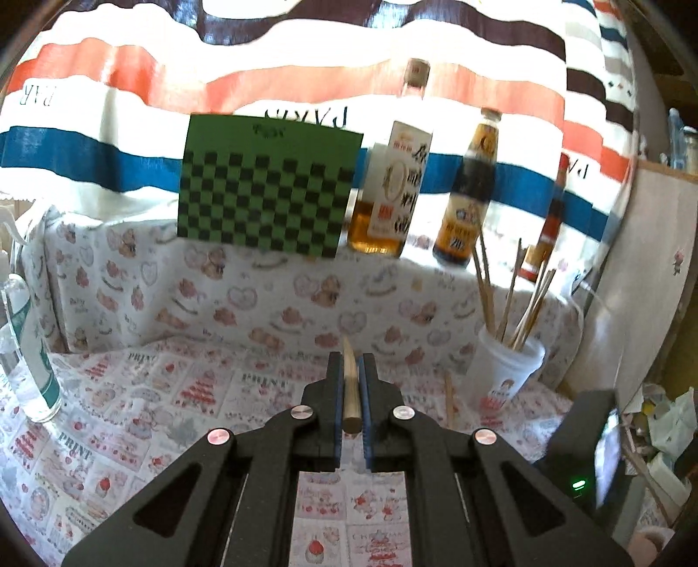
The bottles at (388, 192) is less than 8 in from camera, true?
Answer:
No
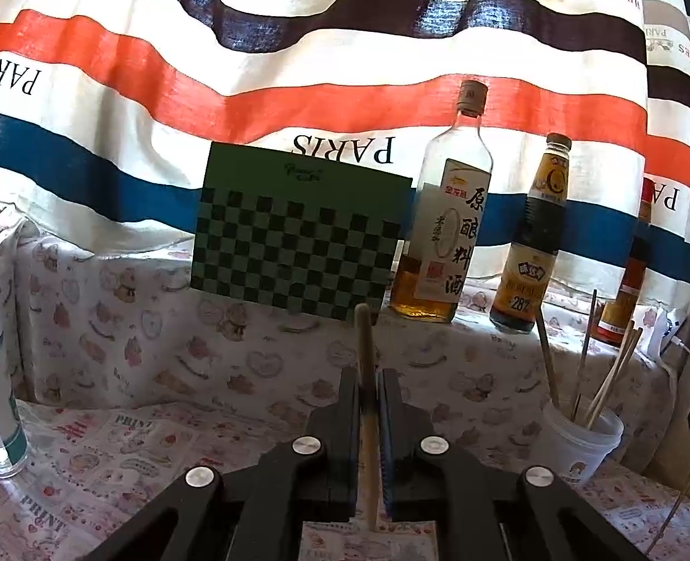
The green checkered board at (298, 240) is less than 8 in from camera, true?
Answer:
No
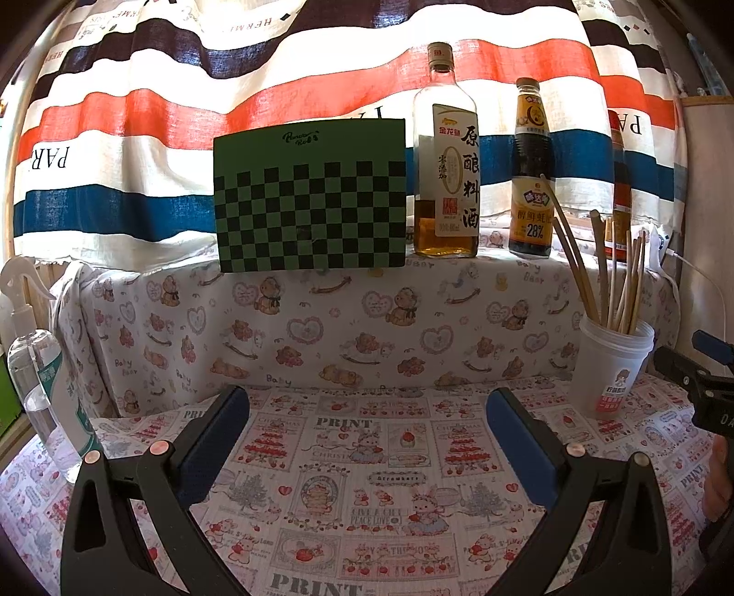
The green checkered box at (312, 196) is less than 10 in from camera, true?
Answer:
Yes
